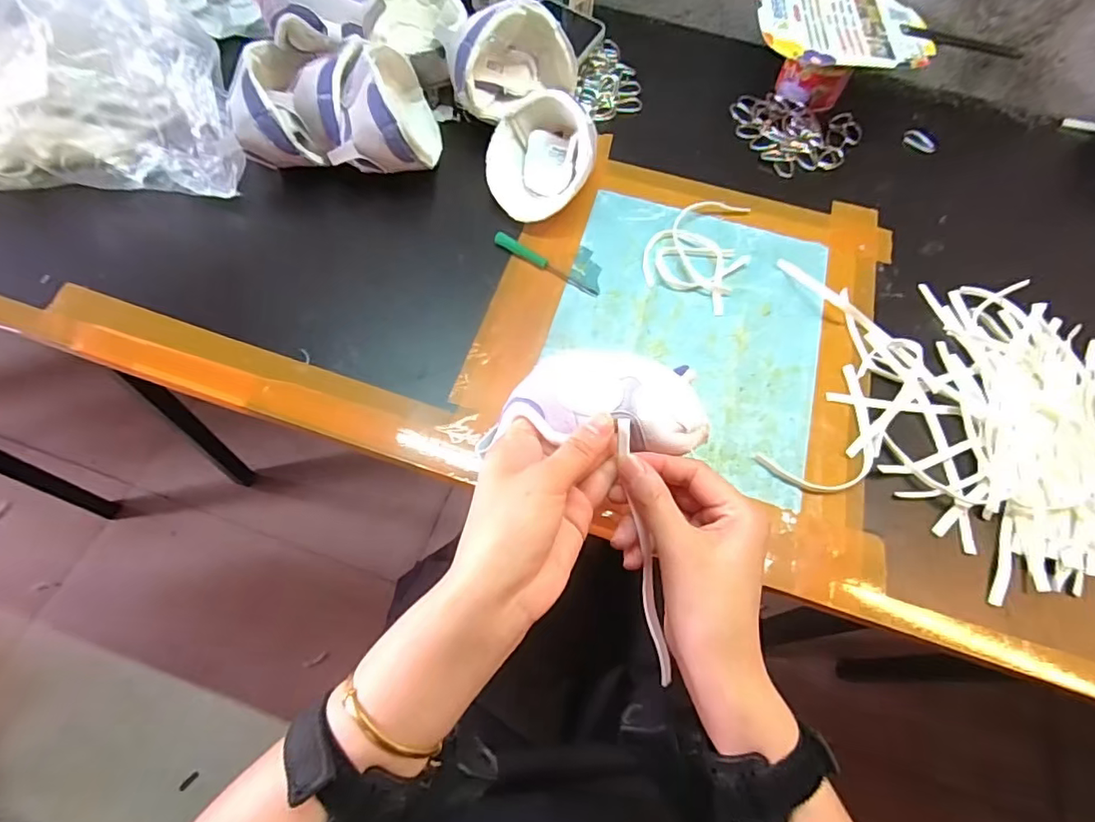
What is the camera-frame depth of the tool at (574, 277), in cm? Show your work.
Opposite edges: (494, 234), (599, 288)
Actual size across the view ~ 9.6 cm
Size in pixels = sqrt((599 - 494)**2 + (288 - 234)**2) = 118 px
Focal length ~ 540 px
Distance from the camera = focal length * actual size / size in pixels = 540 * 9.6 / 118 = 43.9 cm
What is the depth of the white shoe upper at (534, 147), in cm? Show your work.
Opposite edges: (541, 90), (541, 221)
Actual size across the view ~ 11.1 cm
Size in pixels = 221 - 90 = 131 px
Distance from the camera = focal length * actual size / size in pixels = 540 * 11.1 / 131 = 45.8 cm
